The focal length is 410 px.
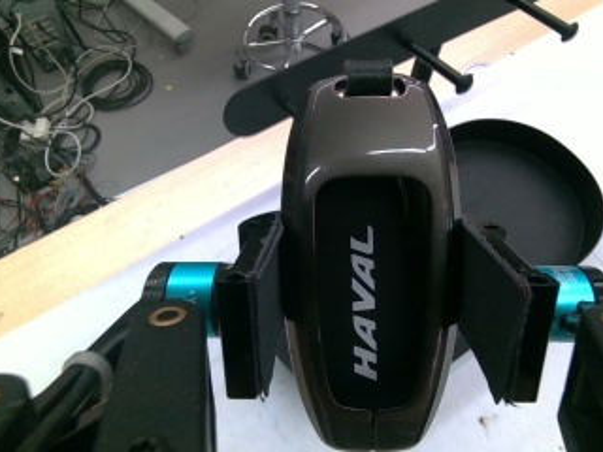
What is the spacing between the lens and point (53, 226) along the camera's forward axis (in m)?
1.111

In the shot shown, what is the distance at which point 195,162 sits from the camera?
408 mm

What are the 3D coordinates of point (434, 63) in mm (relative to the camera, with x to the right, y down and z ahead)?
(57, -70, 171)

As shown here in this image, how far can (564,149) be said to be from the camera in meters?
0.338

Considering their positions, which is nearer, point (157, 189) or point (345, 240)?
point (345, 240)

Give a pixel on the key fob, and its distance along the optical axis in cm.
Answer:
(366, 255), 7.6 cm

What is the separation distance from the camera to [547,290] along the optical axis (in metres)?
0.063

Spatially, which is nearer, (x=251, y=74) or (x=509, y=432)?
(x=509, y=432)

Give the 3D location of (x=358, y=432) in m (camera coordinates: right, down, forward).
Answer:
(0.012, 0.041, 0.081)

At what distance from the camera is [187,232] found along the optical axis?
1.190ft

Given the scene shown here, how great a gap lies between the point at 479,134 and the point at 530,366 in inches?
13.44

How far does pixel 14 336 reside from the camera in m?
0.316

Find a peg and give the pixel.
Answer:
(530,12)

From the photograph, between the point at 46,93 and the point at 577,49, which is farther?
the point at 46,93

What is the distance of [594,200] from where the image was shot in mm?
323

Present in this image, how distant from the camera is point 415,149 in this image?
2.83 inches

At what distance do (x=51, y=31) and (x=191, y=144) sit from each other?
57.6 cm

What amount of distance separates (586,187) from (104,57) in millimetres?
1504

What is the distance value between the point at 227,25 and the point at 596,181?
1.444 metres
